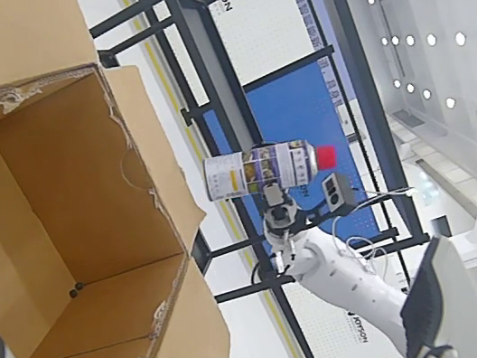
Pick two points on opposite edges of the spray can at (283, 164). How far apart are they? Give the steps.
Actual span ≈ 19.3 cm
Edge pixels: (205, 180), (335, 155)
Apparent span = √((335 - 205)² + (180 - 155)²) = 132 px
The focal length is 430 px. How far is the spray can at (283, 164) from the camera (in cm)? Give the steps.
Distance = focal length · actual span / apparent span = 430 · 19.3 / 132 = 62.9 cm
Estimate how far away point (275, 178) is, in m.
0.63
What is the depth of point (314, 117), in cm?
308.6
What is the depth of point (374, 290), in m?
0.74
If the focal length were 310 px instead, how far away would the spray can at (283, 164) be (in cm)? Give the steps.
Distance = focal length · actual span / apparent span = 310 · 19.3 / 132 = 45.3 cm
